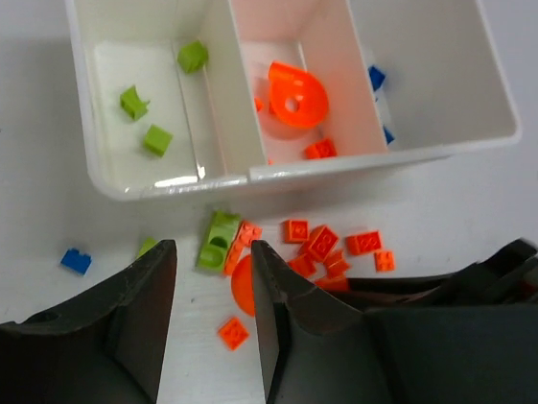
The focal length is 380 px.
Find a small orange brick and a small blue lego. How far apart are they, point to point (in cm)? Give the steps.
Small orange brick: pixel (232, 333), depth ≈ 25.2 cm
Small blue lego: pixel (76, 261), depth ≈ 22.6 cm
Gap in the image plane ≈ 10.8 cm
Depth gap = 25.2 − 22.6 = 2.6 cm
Total distance = √(gap in the image plane² + depth gap²) = √(10.8² + 2.6²) = 11.1 cm
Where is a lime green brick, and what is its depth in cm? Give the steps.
Position in the image: (131, 105)
Edges: (124, 92), (144, 114)
Size in pixels = √((144 − 124)² + (114 − 92)²) = 30 px
Physical size ≈ 1.9 cm
Depth = focal length × physical size ÷ size in pixels = 380 × 1.9 ÷ 30 = 24.1 cm
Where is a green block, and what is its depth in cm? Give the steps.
Position in the image: (194, 57)
Edges: (180, 65), (206, 48)
Size in pixels = √((206 − 180)² + (65 − 48)²) = 31 px
Physical size ≈ 2.2 cm
Depth = focal length × physical size ÷ size in pixels = 380 × 2.2 ÷ 31 = 27.0 cm
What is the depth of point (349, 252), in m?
0.295
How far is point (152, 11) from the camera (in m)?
0.244
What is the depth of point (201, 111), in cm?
27.4
